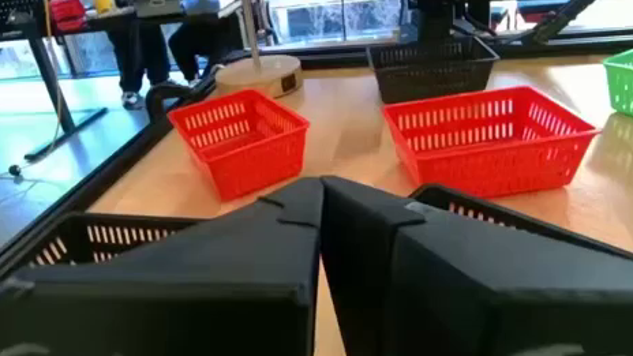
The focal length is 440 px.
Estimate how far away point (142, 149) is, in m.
0.594
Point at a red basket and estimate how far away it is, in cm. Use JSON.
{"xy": [489, 156], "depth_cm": 36.3}
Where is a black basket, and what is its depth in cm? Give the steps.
Location: (426, 70)
Opposite edges: (375, 75), (493, 63)
Apparent size = sqrt((493 - 375)**2 + (75 - 63)**2) = 119 px
Actual size ~ 15.2 cm
Distance = focal length * actual size / apparent size = 440 * 15.2 / 119 = 56.2 cm
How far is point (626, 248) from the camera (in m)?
0.317
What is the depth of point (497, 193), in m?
0.385
